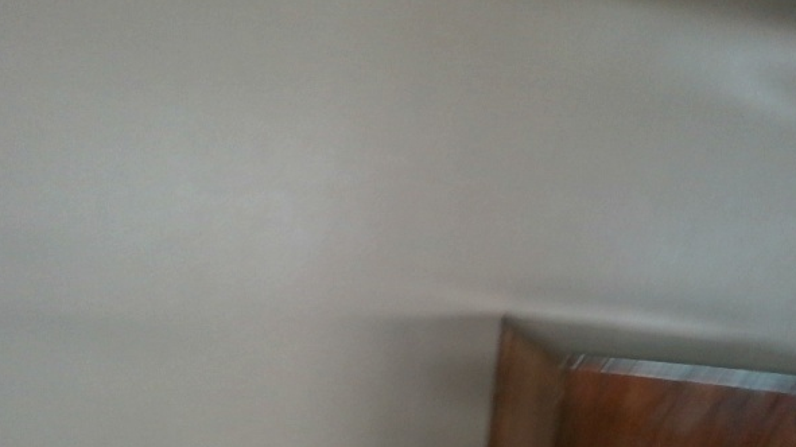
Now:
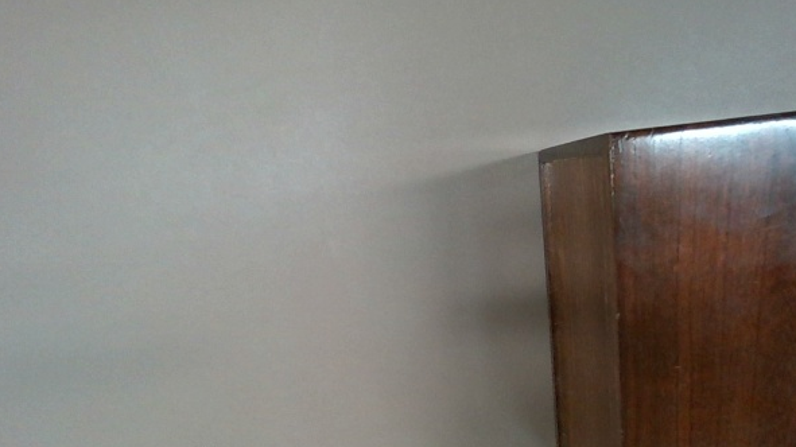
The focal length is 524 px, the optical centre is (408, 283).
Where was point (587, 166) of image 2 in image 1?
[541, 359]
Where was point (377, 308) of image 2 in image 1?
[315, 430]
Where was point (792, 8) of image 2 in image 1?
[751, 229]
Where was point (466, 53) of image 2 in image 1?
[452, 202]
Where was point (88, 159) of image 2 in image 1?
[54, 221]
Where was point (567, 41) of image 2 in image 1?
[548, 212]
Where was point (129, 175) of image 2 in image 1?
[93, 246]
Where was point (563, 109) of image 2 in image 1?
[534, 274]
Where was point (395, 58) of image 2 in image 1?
[383, 192]
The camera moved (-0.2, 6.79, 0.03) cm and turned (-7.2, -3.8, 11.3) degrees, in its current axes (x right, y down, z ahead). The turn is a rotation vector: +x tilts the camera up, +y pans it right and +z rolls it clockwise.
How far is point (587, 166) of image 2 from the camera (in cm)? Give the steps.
Same point in image 1: (541, 359)
Lens distortion: small
Without the rotation = (541, 359) rotated by (7.2, 3.8, -11.3) degrees = (583, 263)
Shift in y = 263 - 166 = 97 px
Pixels from centre = 263 - 283 = -20 px
Depth = (focal length × move down - pixels from centre × move ahead) / shift = (524 × 6.79 - (-20) × 0.03) / 97 = (3557.96 - (-0.6)) / 97 = 3558.56 / 97 = 36.7 cm
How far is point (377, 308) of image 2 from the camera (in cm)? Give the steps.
Same point in image 1: (315, 430)
Lens distortion: small
Without the rotation = (315, 430) rotated by (7.2, 3.8, -11.3) degrees = (375, 372)
Shift in y = 372 - 308 = 64 px
Pixels from centre = 372 - 283 = 89 px
Depth = (focal length × move down - pixels from centre × move ahead) / shift = (524 × 6.79 - 89 × 0.03) / 64 = (3557.96 - 2.67) / 64 = 3555.29 / 64 = 55.6 cm
